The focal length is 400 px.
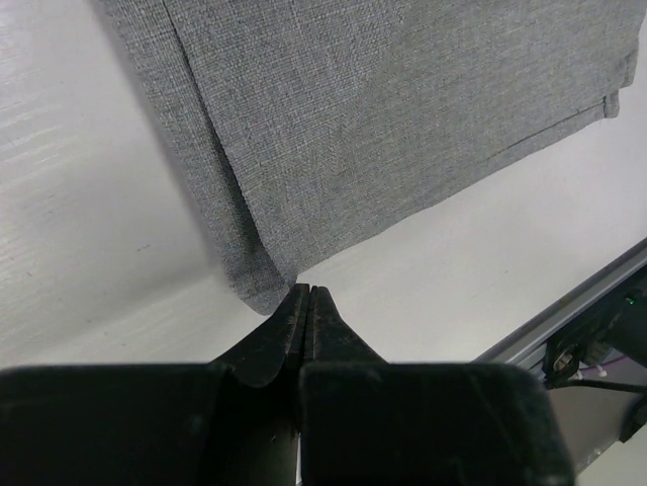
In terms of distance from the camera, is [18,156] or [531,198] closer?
[18,156]

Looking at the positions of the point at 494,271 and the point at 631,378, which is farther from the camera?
the point at 631,378

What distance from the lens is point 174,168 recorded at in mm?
133

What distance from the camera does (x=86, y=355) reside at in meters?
0.150

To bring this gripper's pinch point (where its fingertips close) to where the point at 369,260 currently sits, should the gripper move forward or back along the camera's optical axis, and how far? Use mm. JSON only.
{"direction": "forward", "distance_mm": 53}

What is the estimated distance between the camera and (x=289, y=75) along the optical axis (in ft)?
0.442

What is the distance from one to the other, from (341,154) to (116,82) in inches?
3.24

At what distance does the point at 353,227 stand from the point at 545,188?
0.150 metres

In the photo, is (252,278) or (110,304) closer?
(110,304)

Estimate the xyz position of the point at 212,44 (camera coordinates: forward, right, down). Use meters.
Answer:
(0.119, -0.034, -0.062)

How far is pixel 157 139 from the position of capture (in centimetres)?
12.7

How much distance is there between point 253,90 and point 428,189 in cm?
10.2

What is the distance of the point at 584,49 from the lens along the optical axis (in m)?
0.208

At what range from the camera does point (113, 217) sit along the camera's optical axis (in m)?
0.132

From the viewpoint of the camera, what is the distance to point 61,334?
0.463 feet

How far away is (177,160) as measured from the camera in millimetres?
132

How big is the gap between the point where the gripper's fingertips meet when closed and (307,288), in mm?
10

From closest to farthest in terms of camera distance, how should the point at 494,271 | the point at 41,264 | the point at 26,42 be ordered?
the point at 26,42 → the point at 41,264 → the point at 494,271

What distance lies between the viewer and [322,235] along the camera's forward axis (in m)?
0.176

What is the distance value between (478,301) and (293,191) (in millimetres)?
180

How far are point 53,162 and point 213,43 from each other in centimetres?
6.0

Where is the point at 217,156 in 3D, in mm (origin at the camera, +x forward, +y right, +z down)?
(135, -37, -32)

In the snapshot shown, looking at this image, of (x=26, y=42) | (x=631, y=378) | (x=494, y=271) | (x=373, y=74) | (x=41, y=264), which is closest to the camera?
(x=26, y=42)

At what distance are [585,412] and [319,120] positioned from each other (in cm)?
62.0

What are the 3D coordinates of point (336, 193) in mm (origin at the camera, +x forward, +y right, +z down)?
(169, 4, -23)

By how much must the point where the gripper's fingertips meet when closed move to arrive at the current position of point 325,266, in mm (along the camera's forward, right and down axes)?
(39, 5, -8)

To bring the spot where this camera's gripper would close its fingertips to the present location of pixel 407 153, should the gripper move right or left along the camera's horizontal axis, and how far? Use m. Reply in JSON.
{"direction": "right", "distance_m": 0.043}
